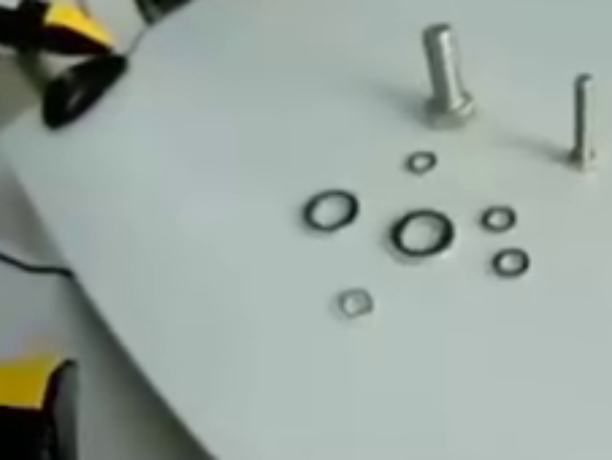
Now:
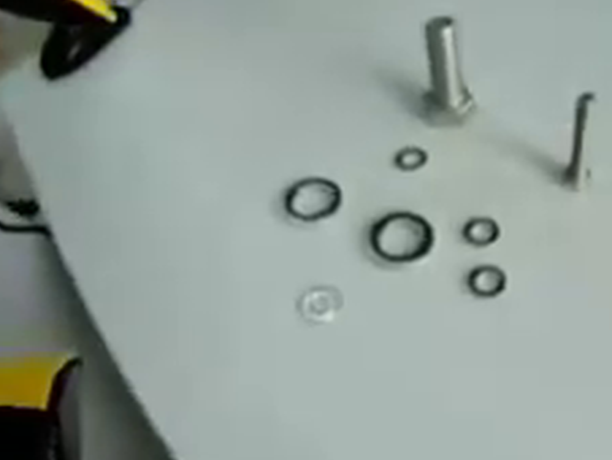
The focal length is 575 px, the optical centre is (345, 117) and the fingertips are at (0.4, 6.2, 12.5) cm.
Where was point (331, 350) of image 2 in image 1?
[366, 348]
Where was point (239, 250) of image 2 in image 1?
[264, 264]
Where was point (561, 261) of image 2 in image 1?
[580, 239]
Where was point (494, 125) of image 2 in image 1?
[497, 123]
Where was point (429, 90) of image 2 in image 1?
[430, 97]
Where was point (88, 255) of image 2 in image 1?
[113, 289]
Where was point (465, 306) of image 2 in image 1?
[491, 289]
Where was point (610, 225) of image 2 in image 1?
out of view
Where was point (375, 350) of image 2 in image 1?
[410, 340]
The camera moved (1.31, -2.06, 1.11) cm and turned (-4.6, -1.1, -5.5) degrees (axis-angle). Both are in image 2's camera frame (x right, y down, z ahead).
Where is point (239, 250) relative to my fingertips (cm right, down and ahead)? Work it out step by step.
In image 1: (264, 264)
Lens distortion: small
With the camera's turn undone = (264, 264) rotated by (4.6, 1.1, 5.5) degrees = (265, 208)
Shift in y = 208 - 250 = -42 px
Pixels from centre = 208 - 117 = 91 px
Depth = (focal length * move down - pixels from centre * move ahead) / shift = (575 * (-2.06) - 91 * 1.11) / (-42) = (-1184.5 - 101.01) / (-42) = -1285.51 / (-42) = 30.6 cm
Right of the camera: about -5.8 cm
Down from the camera: about 7.3 cm
From the fingertips = (right, down, depth) - fingertips = (-5.8, 7.3, 30.6) - (0.4, 6.2, 12.5) = (-6.2, 1.1, 18.1) cm
Between the fingers? no
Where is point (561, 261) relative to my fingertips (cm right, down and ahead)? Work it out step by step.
In image 1: (580, 239)
Lens distortion: large, but it has little effect on this depth
With the camera's turn undone = (580, 239) rotated by (4.6, 1.1, 5.5) degrees = (579, 214)
Shift in y = 214 - 261 = -47 px
Pixels from centre = 214 - 117 = 97 px
Depth = (focal length * move down - pixels from centre * move ahead) / shift = (575 * (-2.06) - 97 * 1.11) / (-47) = (-1184.5 - 107.67) / (-47) = -1292.17 / (-47) = 27.5 cm
Right of the camera: about 11.1 cm
Down from the camera: about 7.4 cm
From the fingertips = (right, down, depth) - fingertips = (11.1, 7.4, 27.5) - (0.4, 6.2, 12.5) = (10.7, 1.2, 15.0) cm
Between the fingers? no
